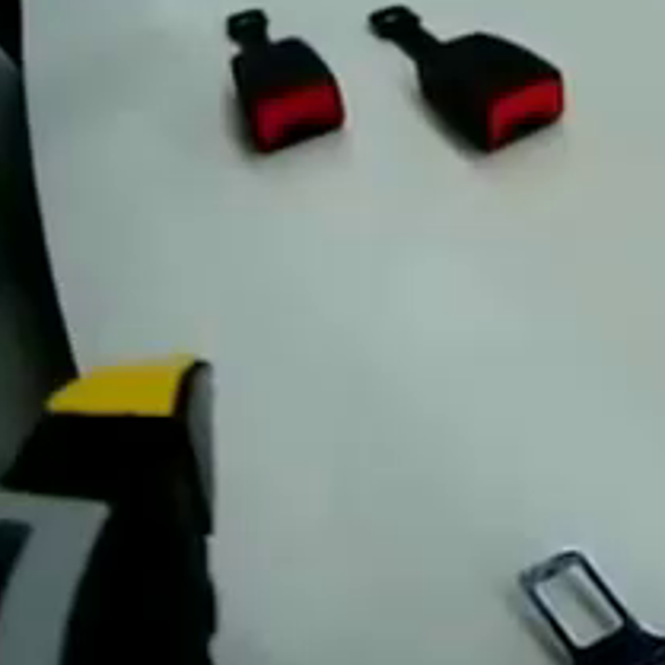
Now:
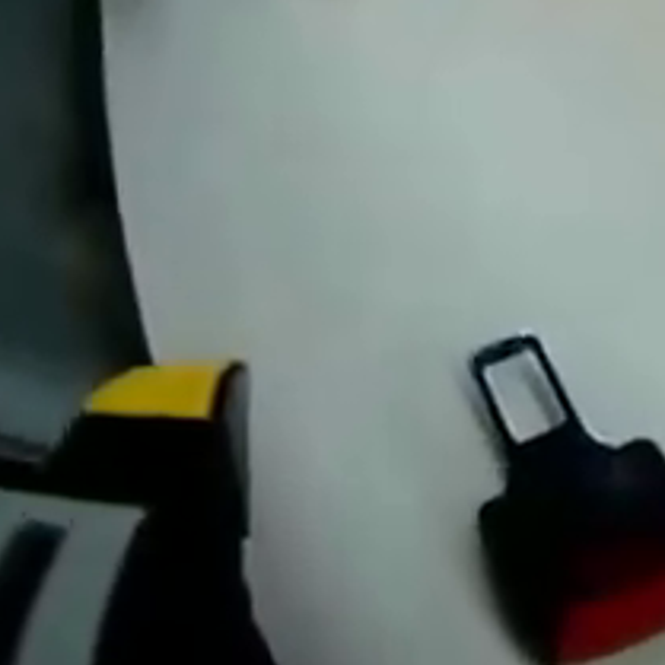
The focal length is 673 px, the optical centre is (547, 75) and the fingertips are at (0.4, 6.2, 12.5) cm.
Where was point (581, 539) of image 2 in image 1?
out of view
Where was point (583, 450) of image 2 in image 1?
[645, 646]
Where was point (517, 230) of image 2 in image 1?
[531, 446]
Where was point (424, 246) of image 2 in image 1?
[443, 468]
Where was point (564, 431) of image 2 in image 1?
[623, 633]
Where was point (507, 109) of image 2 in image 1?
[496, 318]
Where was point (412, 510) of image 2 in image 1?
out of view
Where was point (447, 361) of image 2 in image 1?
[494, 584]
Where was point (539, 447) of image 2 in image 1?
[601, 650]
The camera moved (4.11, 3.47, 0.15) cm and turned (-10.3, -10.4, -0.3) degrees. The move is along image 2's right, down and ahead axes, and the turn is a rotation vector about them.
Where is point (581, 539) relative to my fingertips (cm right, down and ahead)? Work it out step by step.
Match in image 1: out of view, so can't triangulate
Depth ≈ 11.4 cm
Right of the camera ≈ 0.7 cm
Down from the camera ≈ 9.5 cm
Offset = (right, down, depth) - fingertips = (0.7, 9.5, 11.4) - (0.4, 6.2, 12.5) = (0.3, 3.3, -1.1) cm
Would closing now pinch that exact spot? no
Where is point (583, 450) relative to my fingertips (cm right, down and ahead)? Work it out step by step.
Match in image 1: (645, 646)
Lens distortion: too large to triangulate
Depth ≈ 13.6 cm
Right of the camera ≈ 0.8 cm
Down from the camera ≈ 8.5 cm
Offset = (right, down, depth) - fingertips = (0.8, 8.5, 13.6) - (0.4, 6.2, 12.5) = (0.4, 2.3, 1.1) cm
Would closing now pinch that exact spot? no
